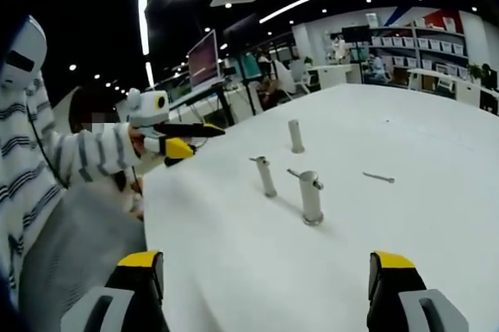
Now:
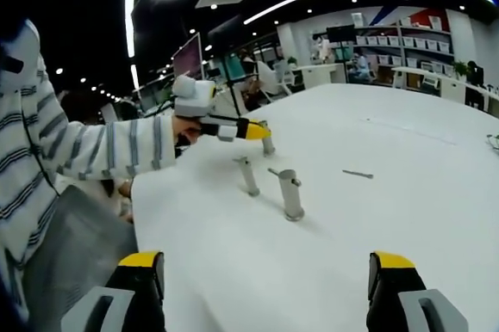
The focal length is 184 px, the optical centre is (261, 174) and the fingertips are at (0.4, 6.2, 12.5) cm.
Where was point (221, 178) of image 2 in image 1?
[238, 178]
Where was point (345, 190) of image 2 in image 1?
[365, 194]
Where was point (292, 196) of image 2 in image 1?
[312, 199]
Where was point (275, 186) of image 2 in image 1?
[294, 188]
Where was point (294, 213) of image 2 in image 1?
[313, 217]
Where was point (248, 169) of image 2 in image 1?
[266, 169]
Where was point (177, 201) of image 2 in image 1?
[191, 200]
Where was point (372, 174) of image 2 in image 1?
[393, 178]
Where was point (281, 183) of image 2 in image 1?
[301, 185]
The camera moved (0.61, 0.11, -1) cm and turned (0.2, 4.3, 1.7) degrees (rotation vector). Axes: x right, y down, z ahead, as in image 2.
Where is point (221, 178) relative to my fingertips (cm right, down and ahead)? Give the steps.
Match in image 1: (238, 178)
Lens distortion: small
Corrected for the turn = (238, 178) rotated by (-0.2, -4.3, -1.7) degrees = (224, 180)
Shift in x = 224 - 221 = 3 px, too small to triangulate
Depth ≈ 35.3 cm
Right of the camera = (x - centre x) × depth / focal length = (221 - 261) × 35.3 / 184 = -7.7 cm
Down from the camera = (y - centre y) × depth / focal length = (178 - 174) × 35.3 / 184 = 0.8 cm
From the fingertips = (right, down, depth) - fingertips = (-7.7, 0.8, 35.3) - (0.4, 6.2, 12.5) = (-8.1, -5.4, 22.8) cm
Between the fingers? no
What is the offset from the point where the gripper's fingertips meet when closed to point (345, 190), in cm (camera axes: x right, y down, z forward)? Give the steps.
Match in image 1: (365, 194)
Lens distortion: too large to triangulate
Depth ≈ 24.1 cm
Right of the camera ≈ 12.0 cm
Down from the camera ≈ 2.2 cm
From the fingertips = (right, down, depth) - fingertips = (12.0, 2.2, 24.1) - (0.4, 6.2, 12.5) = (11.6, -4.0, 11.6) cm
Between the fingers? no
